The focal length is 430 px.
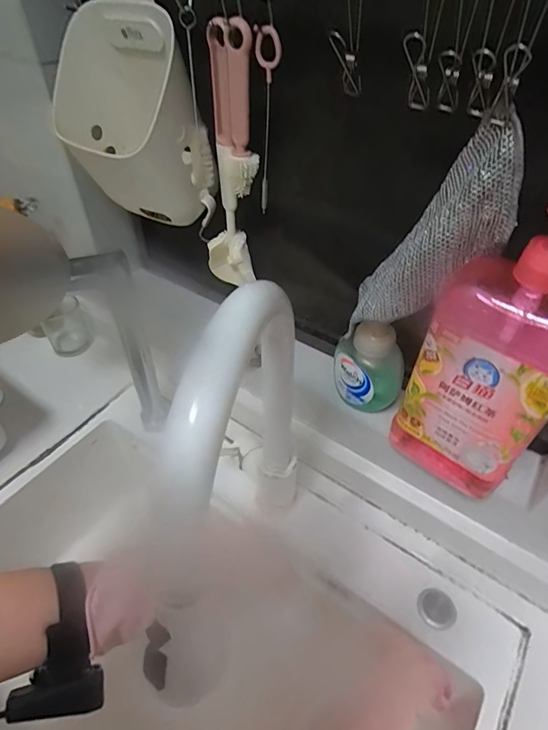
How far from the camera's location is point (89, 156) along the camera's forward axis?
18.09 inches

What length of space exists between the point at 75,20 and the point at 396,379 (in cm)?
50.1

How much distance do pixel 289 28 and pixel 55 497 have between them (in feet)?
1.96

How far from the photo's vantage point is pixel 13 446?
1.941ft

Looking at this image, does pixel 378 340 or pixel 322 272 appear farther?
pixel 322 272

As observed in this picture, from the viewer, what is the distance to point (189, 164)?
462mm

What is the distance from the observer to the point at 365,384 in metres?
0.47

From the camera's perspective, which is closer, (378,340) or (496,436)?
(496,436)

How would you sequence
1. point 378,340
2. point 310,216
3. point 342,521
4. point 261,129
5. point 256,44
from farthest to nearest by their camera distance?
1. point 342,521
2. point 310,216
3. point 378,340
4. point 261,129
5. point 256,44

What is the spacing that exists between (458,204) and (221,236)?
272 millimetres

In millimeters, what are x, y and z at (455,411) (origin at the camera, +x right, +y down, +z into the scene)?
(159, 41, 379)

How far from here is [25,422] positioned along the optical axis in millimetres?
620

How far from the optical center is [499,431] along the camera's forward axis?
1.172ft

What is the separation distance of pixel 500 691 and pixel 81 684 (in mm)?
388

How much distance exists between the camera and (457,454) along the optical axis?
406 millimetres

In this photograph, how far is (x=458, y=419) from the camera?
0.38 metres

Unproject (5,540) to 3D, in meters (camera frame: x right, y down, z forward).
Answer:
(-0.342, 0.223, 0.549)

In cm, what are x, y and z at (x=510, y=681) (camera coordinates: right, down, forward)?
(23.1, 30.9, 42.1)

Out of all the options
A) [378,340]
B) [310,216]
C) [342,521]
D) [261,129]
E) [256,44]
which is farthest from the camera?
[342,521]

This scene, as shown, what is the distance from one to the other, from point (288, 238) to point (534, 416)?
33.7 cm

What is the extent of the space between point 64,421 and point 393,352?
48.2 centimetres

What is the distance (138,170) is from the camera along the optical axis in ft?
1.46
